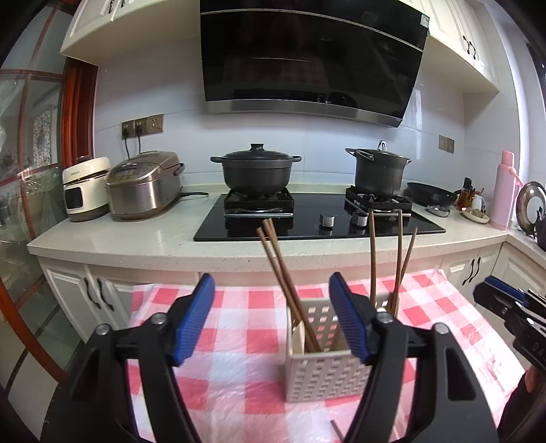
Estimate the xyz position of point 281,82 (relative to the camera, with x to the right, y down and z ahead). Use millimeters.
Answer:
(36, -551, 684)

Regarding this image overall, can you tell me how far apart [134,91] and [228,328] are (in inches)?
45.06

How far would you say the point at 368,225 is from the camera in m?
0.587

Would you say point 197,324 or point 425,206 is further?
point 425,206

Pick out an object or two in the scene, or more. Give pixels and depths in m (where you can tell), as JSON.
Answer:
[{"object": "counter", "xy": [137, 239], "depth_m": 0.492}, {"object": "pink flask", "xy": [505, 191]}, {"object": "red-and-white checked cloth", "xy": [239, 307], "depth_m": 0.418}, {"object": "white perforated utensil caddy", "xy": [324, 375], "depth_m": 0.180}, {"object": "black hob", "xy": [317, 222], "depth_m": 0.607}]

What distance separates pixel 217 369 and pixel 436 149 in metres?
1.485

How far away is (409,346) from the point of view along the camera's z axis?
0.061 m

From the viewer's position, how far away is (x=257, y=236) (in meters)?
0.512

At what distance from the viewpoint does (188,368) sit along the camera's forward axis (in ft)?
0.866

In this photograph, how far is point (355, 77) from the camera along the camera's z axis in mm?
654

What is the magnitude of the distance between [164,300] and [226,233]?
0.225 metres

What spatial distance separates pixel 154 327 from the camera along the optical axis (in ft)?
0.221

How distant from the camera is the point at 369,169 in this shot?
0.664 m

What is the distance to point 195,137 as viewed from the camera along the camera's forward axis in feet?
2.881

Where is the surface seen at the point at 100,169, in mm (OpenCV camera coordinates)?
(-699, -222, 625)

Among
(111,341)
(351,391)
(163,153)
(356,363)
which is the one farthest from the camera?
(163,153)

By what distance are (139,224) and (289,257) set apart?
0.493 meters

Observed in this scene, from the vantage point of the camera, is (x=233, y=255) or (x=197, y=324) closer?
(x=197, y=324)
